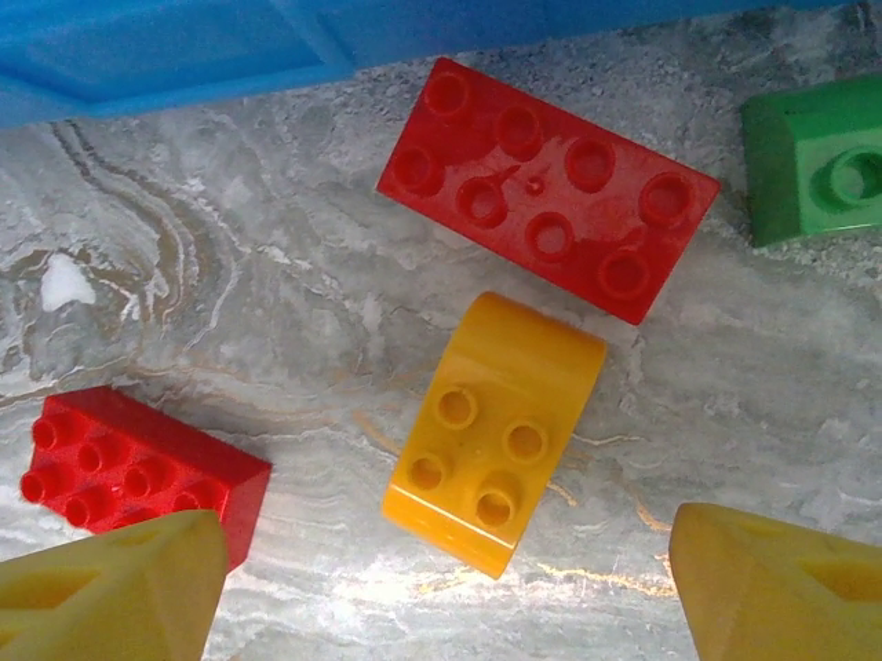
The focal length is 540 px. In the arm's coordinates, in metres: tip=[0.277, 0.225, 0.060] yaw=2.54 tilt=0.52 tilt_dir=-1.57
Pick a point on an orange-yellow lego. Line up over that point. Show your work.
Orange-yellow lego: at (496, 434)
Spot straight below the gripper: (480, 494)
Error right in the picture ~ 0.003 m
Error up in the picture ~ 0.013 m
Picture right, in the arm's axes = (cos(yaw), sin(yaw)) = (cos(2.54), sin(2.54)) = (-0.824, 0.566)
Picture up, in the arm's axes = (-sin(yaw), cos(yaw)) = (-0.566, -0.824)
Move = error right * picture right + error up * picture up = 0.003 * (-0.824, 0.566) + 0.013 * (-0.566, -0.824) = (-0.010, -0.009) m
Goal = tip + move = (0.277, 0.225) + (-0.010, -0.009) = (0.267, 0.216) m
Length of the move = sqrt((-0.010)**2 + (-0.009)**2) = 0.013 m
Already lined up (within 0.02 m)? 0.013 < 0.02, so yes
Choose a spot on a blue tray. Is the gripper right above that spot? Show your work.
Blue tray: at (207, 55)
Spot straight below the gripper: (480, 494)
Error right in the picture ~ -0.050 m
Error up in the picture ~ 0.093 m
Picture right, in the arm's axes = (cos(yaw), sin(yaw)) = (cos(2.54), sin(2.54)) = (-0.824, 0.566)
Picture up, in the arm's axes = (-sin(yaw), cos(yaw)) = (-0.566, -0.824)
Move = error right * picture right + error up * picture up = -0.050 * (-0.824, 0.566) + 0.093 * (-0.566, -0.824) = (-0.011, -0.105) m
Goal = tip + move = (0.277, 0.225) + (-0.011, -0.105) = (0.266, 0.120) m
Length of the move = sqrt((-0.011)**2 + (-0.105)**2) = 0.106 m
Lined up (within 0.02 m)? 0.106 >= 0.02, so no
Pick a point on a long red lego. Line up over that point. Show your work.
Long red lego: at (549, 186)
Spot straight below the gripper: (480, 494)
Error right in the picture ~ 0.015 m
Error up in the picture ~ 0.065 m
Picture right, in the arm's axes = (cos(yaw), sin(yaw)) = (cos(2.54), sin(2.54)) = (-0.824, 0.566)
Picture up, in the arm's axes = (-sin(yaw), cos(yaw)) = (-0.566, -0.824)
Move = error right * picture right + error up * picture up = 0.015 * (-0.824, 0.566) + 0.065 * (-0.566, -0.824) = (-0.049, -0.045) m
Goal = tip + move = (0.277, 0.225) + (-0.049, -0.045) = (0.228, 0.180) m
Length of the move = sqrt((-0.049)**2 + (-0.045)**2) = 0.067 m
Already lined up (within 0.02 m)? 0.067 >= 0.02, so no
